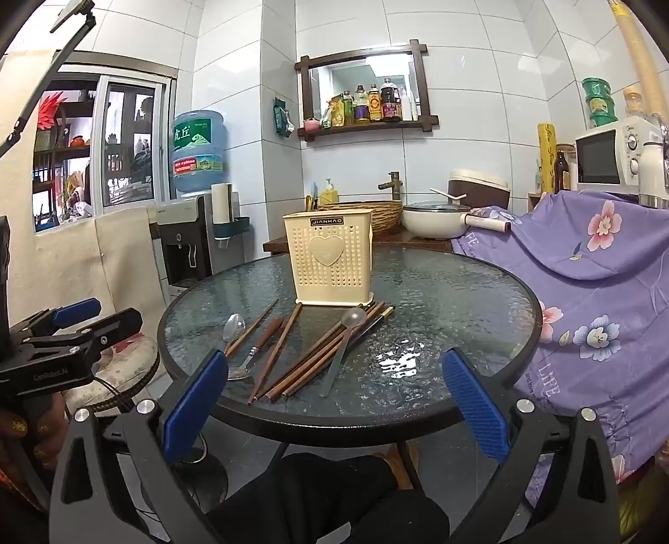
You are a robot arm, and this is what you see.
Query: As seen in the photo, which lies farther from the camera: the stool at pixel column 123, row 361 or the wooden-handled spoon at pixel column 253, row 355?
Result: The stool is further away.
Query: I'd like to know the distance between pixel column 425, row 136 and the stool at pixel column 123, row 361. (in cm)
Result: It comes to 153.7cm.
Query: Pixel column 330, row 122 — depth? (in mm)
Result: 1267mm or so.
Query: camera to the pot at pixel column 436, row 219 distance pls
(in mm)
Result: The depth is 906mm.
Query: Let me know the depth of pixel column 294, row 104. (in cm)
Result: I'd say 131.6cm.
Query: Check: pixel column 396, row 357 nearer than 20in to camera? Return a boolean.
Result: true
